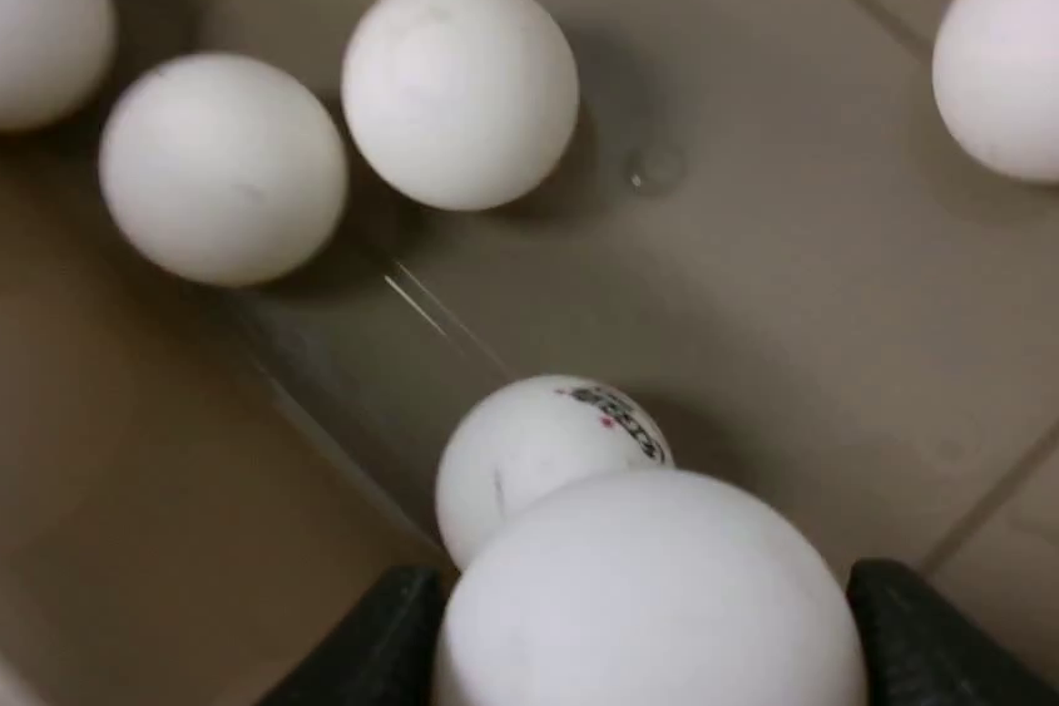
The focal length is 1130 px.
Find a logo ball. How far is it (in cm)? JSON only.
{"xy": [537, 449], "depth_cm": 18.1}
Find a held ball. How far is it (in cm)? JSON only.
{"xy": [649, 636], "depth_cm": 9.4}
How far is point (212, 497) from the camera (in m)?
0.177
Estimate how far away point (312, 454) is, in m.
0.215
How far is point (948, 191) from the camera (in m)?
0.221
